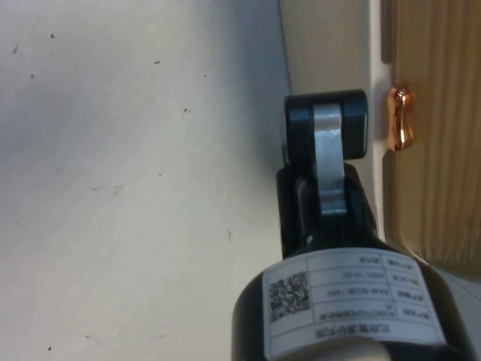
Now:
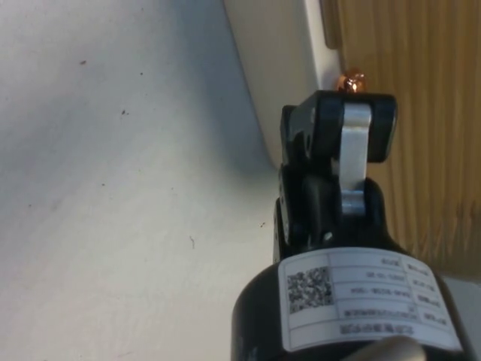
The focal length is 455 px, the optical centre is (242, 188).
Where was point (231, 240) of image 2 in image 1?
[263, 236]
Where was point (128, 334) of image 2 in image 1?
[164, 317]
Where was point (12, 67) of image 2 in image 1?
[98, 63]
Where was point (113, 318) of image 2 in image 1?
[153, 300]
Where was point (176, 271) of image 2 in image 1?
[212, 261]
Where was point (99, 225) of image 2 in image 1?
[151, 211]
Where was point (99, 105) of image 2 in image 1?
[165, 103]
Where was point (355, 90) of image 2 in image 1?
[403, 101]
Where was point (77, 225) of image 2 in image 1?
[133, 209]
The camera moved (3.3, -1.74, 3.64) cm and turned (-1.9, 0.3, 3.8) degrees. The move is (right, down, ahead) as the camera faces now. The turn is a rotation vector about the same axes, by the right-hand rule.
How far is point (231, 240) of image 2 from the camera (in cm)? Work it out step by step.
Match in image 1: (263, 236)
Lens distortion: small
Corrected for the turn = (263, 236) rotated by (1.9, -0.3, -3.8) degrees = (263, 219)
Parallax in x = 263 - 231 = 32 px
Pixels from centre = 263 - 242 = 21 px
Depth = (focal length * move right - pixels from centre * move ahead) / parallax = (455 * 3.3 - 21 * 3.64) / 32 = (1501.5 - 76.44) / 32 = 1425.06 / 32 = 44.5 cm
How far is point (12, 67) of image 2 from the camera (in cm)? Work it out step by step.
Match in image 1: (98, 63)
Lens distortion: small
Corrected for the turn = (98, 63) rotated by (1.9, -0.3, -3.8) degrees = (85, 56)
Parallax in x = 85 - 12 = 73 px
Pixels from centre = 85 - 242 = -157 px
Depth = (focal length * move right - pixels from centre * move ahead) / parallax = (455 * 3.3 - (-157) * 3.64) / 73 = (1501.5 - (-571.48)) / 73 = 2072.98 / 73 = 28.4 cm
